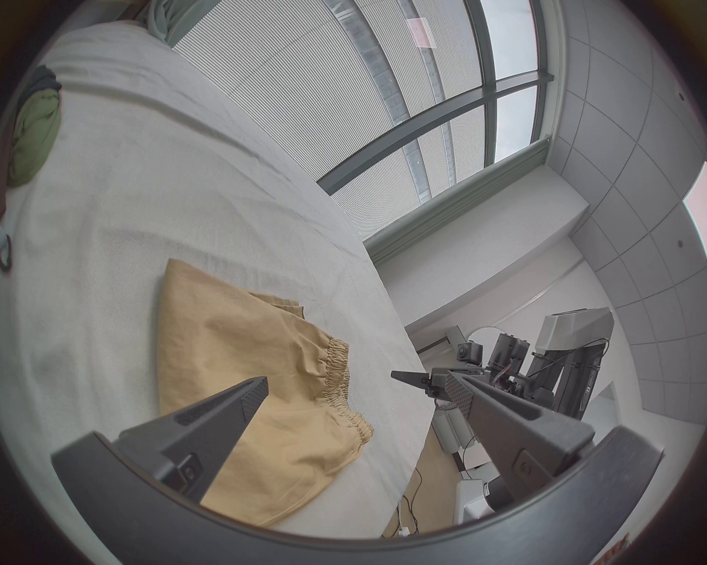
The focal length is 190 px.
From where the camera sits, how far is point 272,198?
0.460 m

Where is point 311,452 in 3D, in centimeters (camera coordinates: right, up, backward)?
(-4.1, -16.8, -14.7)

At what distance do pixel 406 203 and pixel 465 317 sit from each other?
5.260ft

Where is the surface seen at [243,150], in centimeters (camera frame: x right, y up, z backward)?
(-32.3, 39.4, -44.7)

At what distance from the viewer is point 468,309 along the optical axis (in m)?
2.232

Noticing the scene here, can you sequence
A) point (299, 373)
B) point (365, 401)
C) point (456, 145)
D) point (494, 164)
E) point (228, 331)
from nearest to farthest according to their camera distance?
1. point (228, 331)
2. point (299, 373)
3. point (365, 401)
4. point (456, 145)
5. point (494, 164)

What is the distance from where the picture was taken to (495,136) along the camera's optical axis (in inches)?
51.07

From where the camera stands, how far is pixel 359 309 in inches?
23.22

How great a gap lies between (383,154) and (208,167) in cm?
126.1

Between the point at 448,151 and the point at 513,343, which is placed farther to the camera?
the point at 448,151

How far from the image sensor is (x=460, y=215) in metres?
1.933

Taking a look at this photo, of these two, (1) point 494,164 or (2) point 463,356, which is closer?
(2) point 463,356

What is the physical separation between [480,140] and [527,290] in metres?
1.915

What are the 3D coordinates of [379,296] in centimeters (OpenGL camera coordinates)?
(12.7, -6.3, -93.5)

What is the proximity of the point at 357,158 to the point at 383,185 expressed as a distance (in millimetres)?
341

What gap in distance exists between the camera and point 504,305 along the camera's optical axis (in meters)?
2.073

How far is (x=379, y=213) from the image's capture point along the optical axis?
1.751 metres

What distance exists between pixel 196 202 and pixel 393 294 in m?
2.039

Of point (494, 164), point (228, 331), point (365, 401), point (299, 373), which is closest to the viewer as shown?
point (228, 331)

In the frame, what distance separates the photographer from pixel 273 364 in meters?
0.193

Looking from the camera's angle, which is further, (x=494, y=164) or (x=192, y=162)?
(x=494, y=164)

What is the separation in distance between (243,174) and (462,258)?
2.075 m

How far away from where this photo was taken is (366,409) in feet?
1.098
